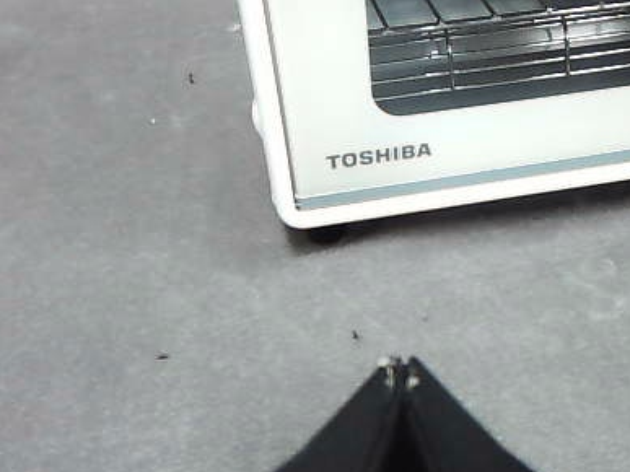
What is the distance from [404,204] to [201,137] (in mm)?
158

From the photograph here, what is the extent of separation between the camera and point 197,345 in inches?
11.22

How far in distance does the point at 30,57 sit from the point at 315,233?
0.294 metres

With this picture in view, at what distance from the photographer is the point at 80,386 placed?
10.87 inches

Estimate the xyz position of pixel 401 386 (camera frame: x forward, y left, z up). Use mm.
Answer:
(115, -13, -24)

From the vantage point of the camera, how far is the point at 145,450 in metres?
0.250

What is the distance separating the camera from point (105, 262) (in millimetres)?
332

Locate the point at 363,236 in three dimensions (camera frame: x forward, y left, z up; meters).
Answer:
(0.326, -0.022, 0.000)

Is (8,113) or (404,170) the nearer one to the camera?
(404,170)

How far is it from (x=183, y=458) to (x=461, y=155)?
0.489ft

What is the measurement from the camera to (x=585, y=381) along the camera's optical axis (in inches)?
9.73

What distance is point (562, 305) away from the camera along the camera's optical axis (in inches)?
10.95

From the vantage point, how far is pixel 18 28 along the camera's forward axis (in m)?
0.566

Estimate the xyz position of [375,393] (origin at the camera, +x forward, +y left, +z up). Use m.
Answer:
(0.113, -0.009, -0.024)

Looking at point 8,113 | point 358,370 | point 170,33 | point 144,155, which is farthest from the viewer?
point 170,33

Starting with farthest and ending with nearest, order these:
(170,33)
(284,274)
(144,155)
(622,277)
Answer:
(170,33) > (144,155) > (284,274) > (622,277)

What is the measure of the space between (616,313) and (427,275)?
2.98 inches

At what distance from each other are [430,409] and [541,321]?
0.591 feet

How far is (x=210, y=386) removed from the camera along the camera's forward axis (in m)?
0.268

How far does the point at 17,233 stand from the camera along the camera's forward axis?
1.174 feet

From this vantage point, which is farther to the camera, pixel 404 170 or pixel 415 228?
pixel 415 228

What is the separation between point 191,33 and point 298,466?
48.1cm
